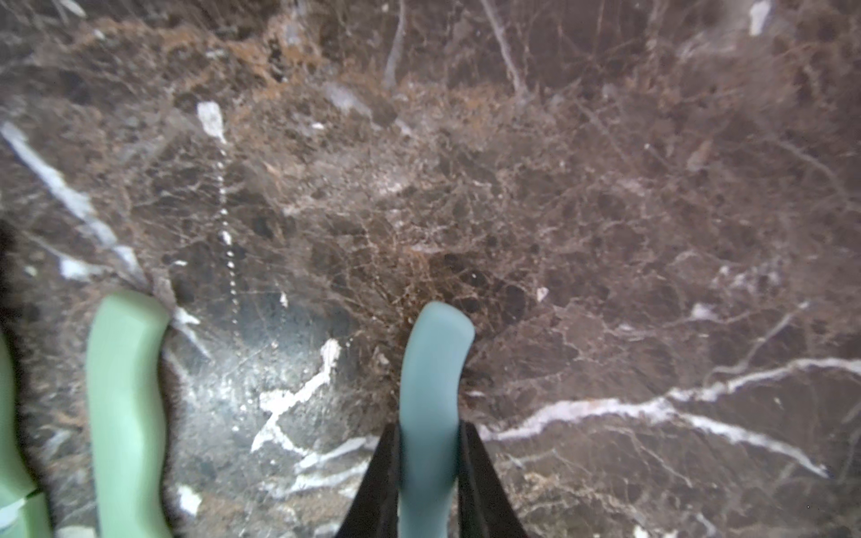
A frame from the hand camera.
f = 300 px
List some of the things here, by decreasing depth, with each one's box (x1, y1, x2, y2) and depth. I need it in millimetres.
green knife handle: [86, 291, 171, 538], 95 mm
green knife handle: [399, 302, 474, 538], 92 mm

